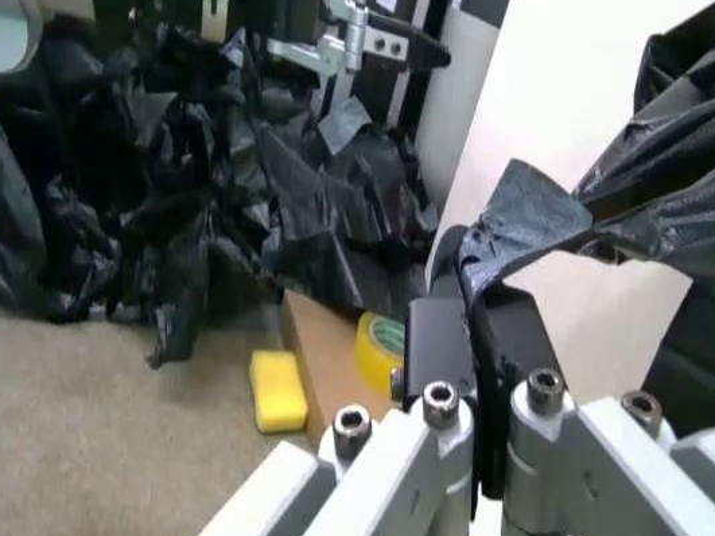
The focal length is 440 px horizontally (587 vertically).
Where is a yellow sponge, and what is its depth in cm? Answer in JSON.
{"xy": [279, 389], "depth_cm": 65.8}
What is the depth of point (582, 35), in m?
0.605
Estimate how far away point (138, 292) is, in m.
0.664
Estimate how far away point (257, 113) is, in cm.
90.3
